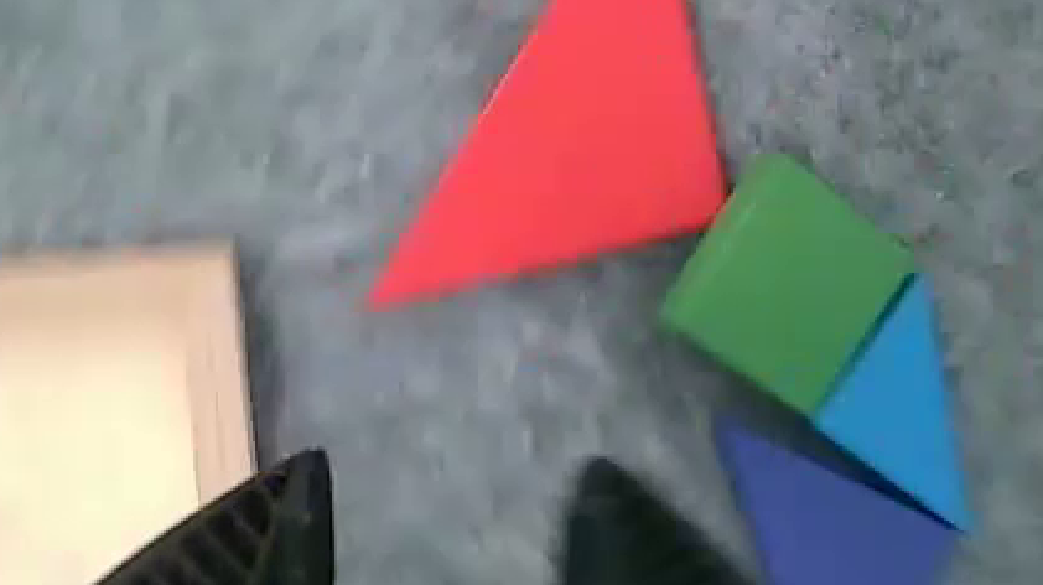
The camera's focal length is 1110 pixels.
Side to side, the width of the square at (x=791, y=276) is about 3 cm.
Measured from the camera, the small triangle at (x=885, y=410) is 20 cm away.
